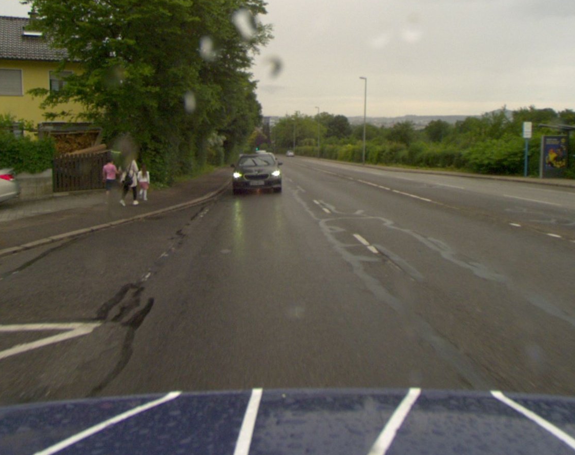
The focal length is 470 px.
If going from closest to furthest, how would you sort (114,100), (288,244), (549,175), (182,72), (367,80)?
1. (288,244)
2. (114,100)
3. (182,72)
4. (549,175)
5. (367,80)

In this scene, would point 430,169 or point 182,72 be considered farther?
point 430,169

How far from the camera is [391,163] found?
157 feet

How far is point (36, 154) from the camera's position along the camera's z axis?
1410 centimetres

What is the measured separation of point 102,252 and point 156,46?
10.2 metres

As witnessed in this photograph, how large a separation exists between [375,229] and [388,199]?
20.2 feet

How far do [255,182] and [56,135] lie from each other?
729cm

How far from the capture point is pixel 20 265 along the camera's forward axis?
7085 millimetres

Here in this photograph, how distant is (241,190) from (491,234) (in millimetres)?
9888

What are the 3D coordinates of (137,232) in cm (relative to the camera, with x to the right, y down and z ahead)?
(-328, 8, 1004)

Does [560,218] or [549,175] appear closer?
[560,218]

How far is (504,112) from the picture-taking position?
124 ft

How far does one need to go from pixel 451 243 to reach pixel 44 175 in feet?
40.2

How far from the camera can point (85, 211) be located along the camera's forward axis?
496 inches

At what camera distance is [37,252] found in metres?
8.09

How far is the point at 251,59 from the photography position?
89.3ft

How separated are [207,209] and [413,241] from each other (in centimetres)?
706

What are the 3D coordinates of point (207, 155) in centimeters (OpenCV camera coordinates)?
(-547, -485, 3049)

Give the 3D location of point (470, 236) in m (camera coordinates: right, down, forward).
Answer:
(3.43, 0.12, 9.24)

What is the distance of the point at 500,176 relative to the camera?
30014 millimetres

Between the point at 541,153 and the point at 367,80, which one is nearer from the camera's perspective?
the point at 541,153

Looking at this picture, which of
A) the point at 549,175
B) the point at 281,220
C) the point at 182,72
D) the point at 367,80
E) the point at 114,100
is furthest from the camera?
the point at 367,80

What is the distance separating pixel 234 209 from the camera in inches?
538
